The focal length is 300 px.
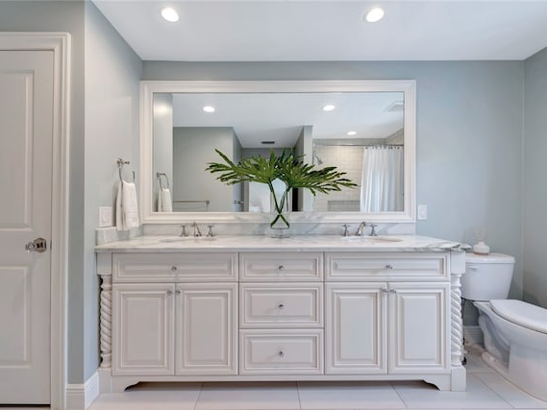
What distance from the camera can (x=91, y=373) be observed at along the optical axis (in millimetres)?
1617

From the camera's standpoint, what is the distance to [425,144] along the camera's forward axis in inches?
91.3

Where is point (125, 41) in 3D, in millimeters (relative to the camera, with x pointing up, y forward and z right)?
(1107, 1987, -1005)

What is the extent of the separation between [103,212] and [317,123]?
5.33ft

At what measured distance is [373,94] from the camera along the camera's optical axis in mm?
2310

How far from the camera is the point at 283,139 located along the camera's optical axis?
90.6 inches

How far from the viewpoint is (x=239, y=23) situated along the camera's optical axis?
5.96 ft

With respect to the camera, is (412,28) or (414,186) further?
(414,186)

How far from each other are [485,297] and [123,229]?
2470mm

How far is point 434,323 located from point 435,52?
186 centimetres

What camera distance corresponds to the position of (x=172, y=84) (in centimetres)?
225

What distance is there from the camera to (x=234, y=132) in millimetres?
2314

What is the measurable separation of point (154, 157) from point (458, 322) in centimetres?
230

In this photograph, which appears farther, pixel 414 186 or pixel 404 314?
pixel 414 186

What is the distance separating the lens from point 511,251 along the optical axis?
2.34 metres

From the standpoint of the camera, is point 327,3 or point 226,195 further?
point 226,195

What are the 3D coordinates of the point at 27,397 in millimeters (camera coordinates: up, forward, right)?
(-1014, 1526, -1293)

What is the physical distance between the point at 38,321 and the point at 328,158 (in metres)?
2.07

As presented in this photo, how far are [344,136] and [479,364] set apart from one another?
6.06 feet

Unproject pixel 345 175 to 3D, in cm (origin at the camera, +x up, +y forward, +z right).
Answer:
(23, 232, 55)

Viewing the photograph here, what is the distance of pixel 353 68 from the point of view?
2.29 meters
